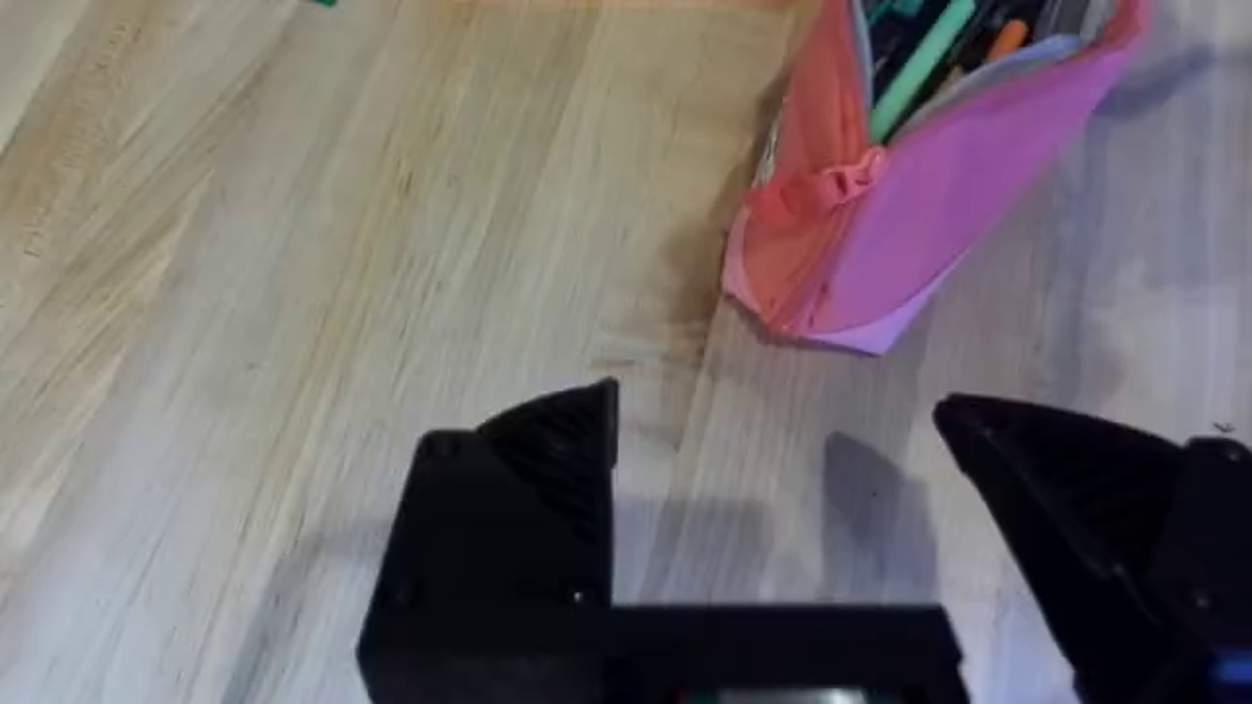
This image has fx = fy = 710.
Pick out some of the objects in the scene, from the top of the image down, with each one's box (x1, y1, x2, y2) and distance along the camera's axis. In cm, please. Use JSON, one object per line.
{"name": "pink pencil case", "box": [722, 0, 1146, 354], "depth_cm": 24.1}
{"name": "green marker", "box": [871, 0, 976, 143], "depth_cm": 26.4}
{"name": "orange pen", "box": [984, 20, 1029, 63], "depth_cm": 30.3}

